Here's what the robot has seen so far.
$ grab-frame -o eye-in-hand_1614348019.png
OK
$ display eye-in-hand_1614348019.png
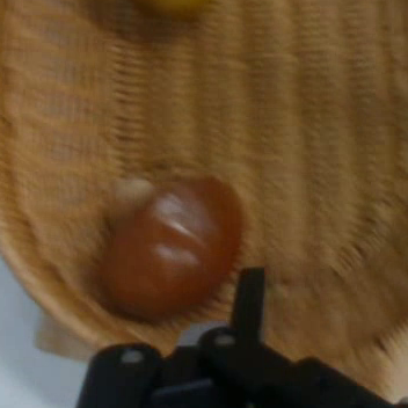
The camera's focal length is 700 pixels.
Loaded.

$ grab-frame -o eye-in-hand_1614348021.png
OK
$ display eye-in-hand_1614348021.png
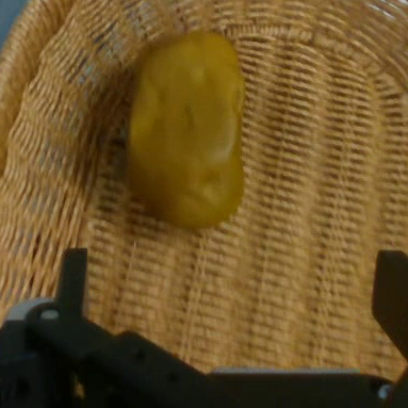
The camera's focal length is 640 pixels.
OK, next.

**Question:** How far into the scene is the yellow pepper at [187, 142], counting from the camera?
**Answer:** From where the picture was taken, the yellow pepper at [187, 142] is about 27.7 centimeters away.

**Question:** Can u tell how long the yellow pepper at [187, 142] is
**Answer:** The longest visible dimension of the yellow pepper at [187, 142] is 8.9 centimeters.

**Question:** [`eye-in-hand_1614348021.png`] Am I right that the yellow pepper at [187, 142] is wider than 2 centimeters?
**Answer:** Yes

